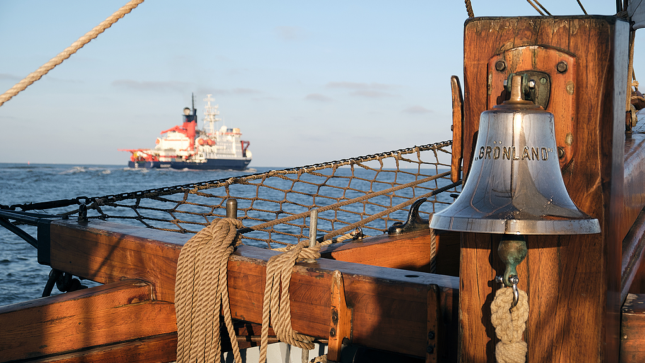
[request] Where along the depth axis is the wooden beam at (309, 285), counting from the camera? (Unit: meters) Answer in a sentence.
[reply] The wooden beam at (309, 285) is at a depth of 1.508 meters.
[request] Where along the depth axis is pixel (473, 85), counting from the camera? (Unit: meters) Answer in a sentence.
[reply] Pixel (473, 85) is at a depth of 1.203 meters.
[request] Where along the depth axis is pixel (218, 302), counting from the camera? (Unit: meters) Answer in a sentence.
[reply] Pixel (218, 302) is at a depth of 1.654 meters.
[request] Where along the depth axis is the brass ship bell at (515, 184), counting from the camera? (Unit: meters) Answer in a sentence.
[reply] The brass ship bell at (515, 184) is at a depth of 1.111 meters.
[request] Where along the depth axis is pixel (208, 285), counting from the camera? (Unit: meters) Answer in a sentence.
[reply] Pixel (208, 285) is at a depth of 1.646 meters.
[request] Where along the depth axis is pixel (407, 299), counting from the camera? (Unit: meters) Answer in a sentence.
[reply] Pixel (407, 299) is at a depth of 1.386 meters.
